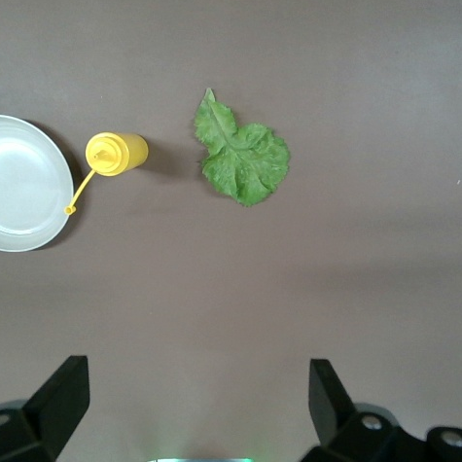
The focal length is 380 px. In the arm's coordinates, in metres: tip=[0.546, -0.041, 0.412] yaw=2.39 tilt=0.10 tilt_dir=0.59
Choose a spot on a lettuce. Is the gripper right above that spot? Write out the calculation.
Lettuce: at (241, 156)
Spot straight below the gripper: (223, 212)
Error right in the image: about 0.028 m
Error up in the image: about 0.083 m
Image right, in the arm's axes = (cos(yaw), sin(yaw)) = (cos(2.39), sin(2.39)) = (-0.731, 0.683)
Image up, in the arm's axes = (-sin(yaw), cos(yaw)) = (-0.683, -0.731)
Move = error right * image right + error up * image up = 0.028 * (-0.731, 0.683) + 0.083 * (-0.683, -0.731) = (-0.077, -0.042) m
Target = tip + move = (0.546, -0.041) + (-0.077, -0.042) = (0.469, -0.083) m
Distance to move = sqrt((-0.077)^2 + (-0.042)^2) = 0.088 m
Lined up (within 0.02 m)? 0.088 >= 0.02, so no
